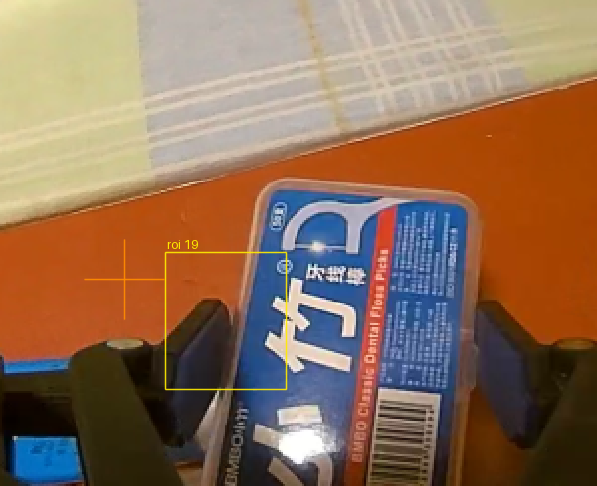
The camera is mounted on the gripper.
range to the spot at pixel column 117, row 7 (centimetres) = 28.0
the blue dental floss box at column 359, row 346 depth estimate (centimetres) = 14.1
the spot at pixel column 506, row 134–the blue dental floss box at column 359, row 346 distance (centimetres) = 13.7
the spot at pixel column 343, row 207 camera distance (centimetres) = 15.4
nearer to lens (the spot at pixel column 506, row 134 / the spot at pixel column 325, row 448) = spot at pixel column 325, row 448
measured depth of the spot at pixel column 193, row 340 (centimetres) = 12.6
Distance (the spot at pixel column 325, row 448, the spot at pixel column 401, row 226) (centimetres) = 5.1
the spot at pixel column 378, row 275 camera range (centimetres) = 14.6
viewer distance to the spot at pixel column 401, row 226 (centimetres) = 15.1
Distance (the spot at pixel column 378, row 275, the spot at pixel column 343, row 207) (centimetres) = 1.8
